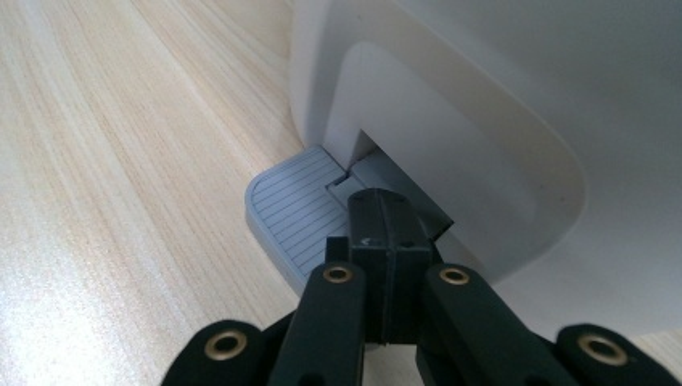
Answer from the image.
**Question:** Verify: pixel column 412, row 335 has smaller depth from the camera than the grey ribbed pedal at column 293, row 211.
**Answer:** Yes

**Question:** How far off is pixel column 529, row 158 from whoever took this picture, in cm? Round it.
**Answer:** Estimated at 7 centimetres.

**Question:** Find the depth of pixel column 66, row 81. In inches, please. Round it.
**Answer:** Looks like 5 inches.

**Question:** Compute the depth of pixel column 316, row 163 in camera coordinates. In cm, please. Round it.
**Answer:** Approximately 13 centimetres.

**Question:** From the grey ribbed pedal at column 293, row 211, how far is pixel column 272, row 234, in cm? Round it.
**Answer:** About 1 centimetre apart.

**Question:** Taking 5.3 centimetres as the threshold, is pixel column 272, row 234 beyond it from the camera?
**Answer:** Yes

